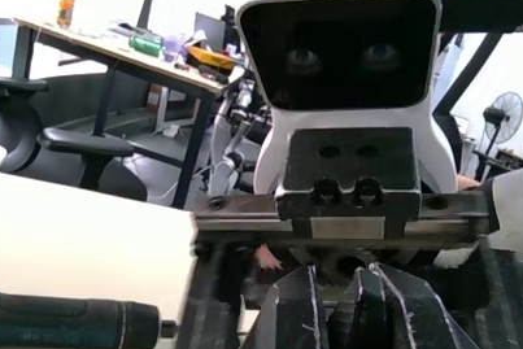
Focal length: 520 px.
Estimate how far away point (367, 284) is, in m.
0.08
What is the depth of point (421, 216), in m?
0.13
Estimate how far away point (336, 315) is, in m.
0.08
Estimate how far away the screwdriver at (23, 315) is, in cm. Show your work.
Physical size: about 3.5 cm
Endpoints: (23, 347), (24, 296)
Size in pixels = sqrt((24 - 23)^2 + (347 - 296)^2) = 51 px
Distance = focal length * physical size / size in pixels = 520 * 3.5 / 51 = 35.7 cm
